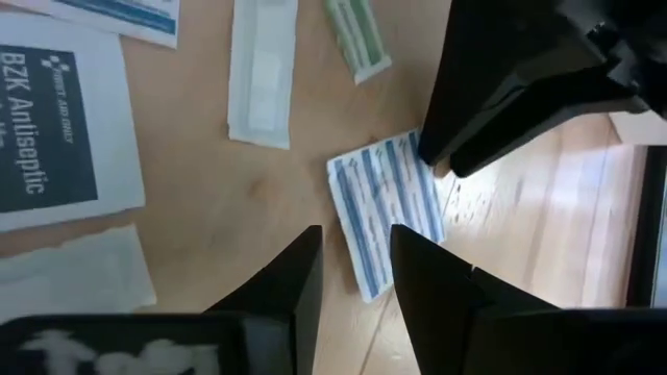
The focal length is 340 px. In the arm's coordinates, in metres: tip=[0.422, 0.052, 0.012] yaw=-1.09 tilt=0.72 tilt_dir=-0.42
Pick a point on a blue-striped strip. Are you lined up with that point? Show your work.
Blue-striped strip: pixel (344, 183)
Spot straight below the gripper: (324, 237)
Offset right in the image: about 0.008 m
Offset up in the image: about 0.020 m
Image right, in the arm's axes = (cos(yaw), sin(yaw)) = (cos(-1.09), sin(-1.09)) = (0.462, -0.887)
Image up, in the arm's axes = (-sin(yaw), cos(yaw)) = (0.887, 0.462)
Move = offset right * image right + offset up * image up = 0.008 * (0.462, -0.887) + 0.020 * (0.887, 0.462) = (0.021, 0.002) m
New position = tip + move = (0.422, 0.052) + (0.021, 0.002) = (0.443, 0.054) m
Length of the move = sqrt(0.021^2 + 0.002^2) = 0.021 m
Lined up (within 0.02 m)? 0.021 >= 0.02, so no
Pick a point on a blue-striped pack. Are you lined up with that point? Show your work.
Blue-striped pack: pixel (380, 176)
Spot straight below the gripper: (324, 237)
Offset right in the image: about 0.028 m
Offset up in the image: about 0.025 m
Image right, in the arm's axes = (cos(yaw), sin(yaw)) = (cos(-1.09), sin(-1.09)) = (0.462, -0.887)
Image up, in the arm's axes = (-sin(yaw), cos(yaw)) = (0.887, 0.462)
Move = offset right * image right + offset up * image up = 0.028 * (0.462, -0.887) + 0.025 * (0.887, 0.462) = (0.035, -0.013) m
New position = tip + move = (0.422, 0.052) + (0.035, -0.013) = (0.457, 0.039) m
Length of the move = sqrt(0.035^2 + (-0.013)^2) = 0.037 m
Lined up (within 0.02 m)? 0.037 >= 0.02, so no
